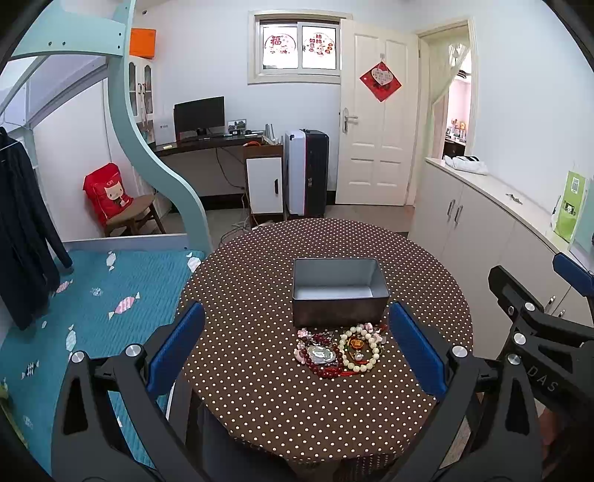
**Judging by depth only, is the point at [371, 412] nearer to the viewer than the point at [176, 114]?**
yes

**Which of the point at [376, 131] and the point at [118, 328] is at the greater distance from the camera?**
the point at [376, 131]

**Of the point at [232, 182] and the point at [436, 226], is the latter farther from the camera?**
no

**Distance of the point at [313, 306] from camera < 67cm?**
yes

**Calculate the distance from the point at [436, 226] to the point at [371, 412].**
126.7cm

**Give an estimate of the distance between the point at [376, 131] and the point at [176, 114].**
197.3cm

